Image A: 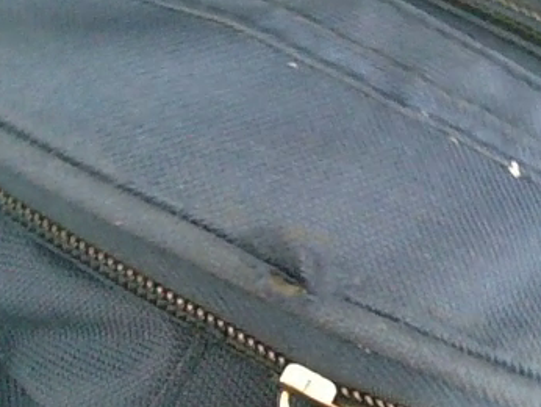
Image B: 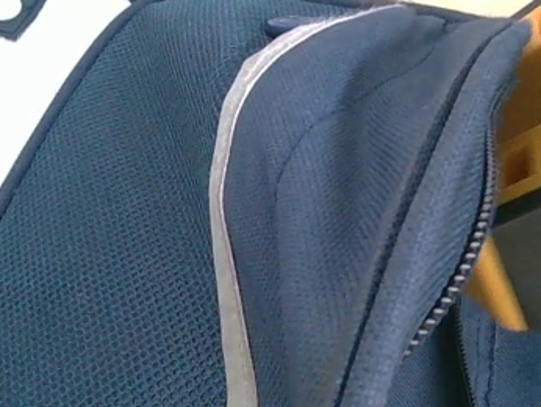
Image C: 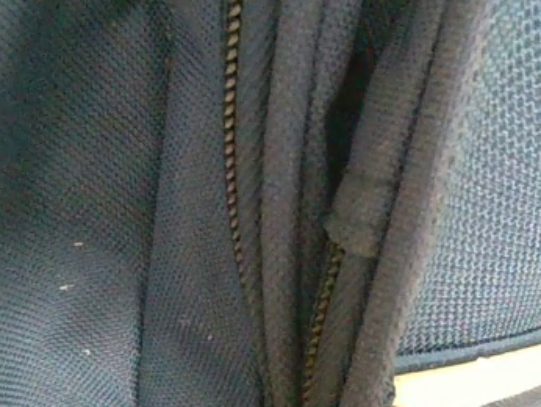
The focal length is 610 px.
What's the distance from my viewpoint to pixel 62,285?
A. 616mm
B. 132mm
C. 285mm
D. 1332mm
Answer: B
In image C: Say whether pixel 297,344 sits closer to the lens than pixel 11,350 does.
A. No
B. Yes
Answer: B
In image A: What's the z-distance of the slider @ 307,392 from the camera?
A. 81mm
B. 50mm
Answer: A
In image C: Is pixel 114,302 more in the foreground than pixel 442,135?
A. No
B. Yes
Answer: A
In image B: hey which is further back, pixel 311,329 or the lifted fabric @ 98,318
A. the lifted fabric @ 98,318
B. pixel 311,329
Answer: A
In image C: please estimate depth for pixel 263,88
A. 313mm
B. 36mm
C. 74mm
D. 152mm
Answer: C
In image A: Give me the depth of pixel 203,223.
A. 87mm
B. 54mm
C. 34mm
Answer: A
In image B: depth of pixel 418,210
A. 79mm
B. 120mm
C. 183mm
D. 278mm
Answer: A
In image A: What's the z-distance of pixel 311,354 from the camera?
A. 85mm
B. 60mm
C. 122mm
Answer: A
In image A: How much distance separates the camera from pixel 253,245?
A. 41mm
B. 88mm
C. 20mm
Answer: B
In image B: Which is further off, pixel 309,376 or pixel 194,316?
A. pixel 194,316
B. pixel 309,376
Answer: A
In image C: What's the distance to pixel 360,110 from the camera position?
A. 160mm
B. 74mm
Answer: B
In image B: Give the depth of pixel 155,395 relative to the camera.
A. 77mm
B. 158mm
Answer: B
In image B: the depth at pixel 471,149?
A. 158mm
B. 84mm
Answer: B
